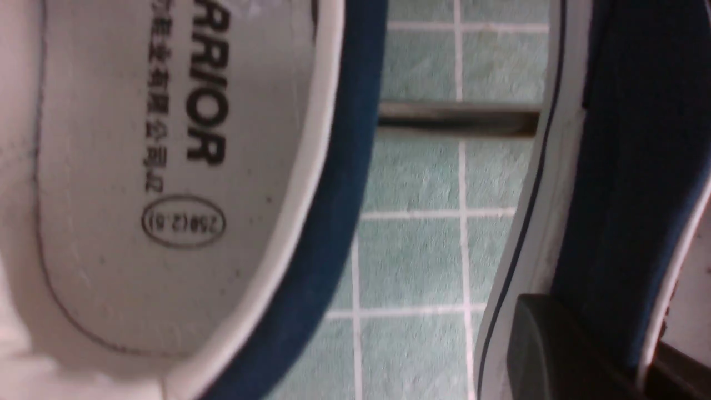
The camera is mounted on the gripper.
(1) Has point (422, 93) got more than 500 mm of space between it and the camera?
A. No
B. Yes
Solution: A
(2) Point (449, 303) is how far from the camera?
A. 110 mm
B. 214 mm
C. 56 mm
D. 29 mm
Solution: B
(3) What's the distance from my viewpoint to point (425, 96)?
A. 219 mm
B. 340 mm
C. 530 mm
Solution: A
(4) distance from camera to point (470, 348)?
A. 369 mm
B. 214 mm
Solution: B
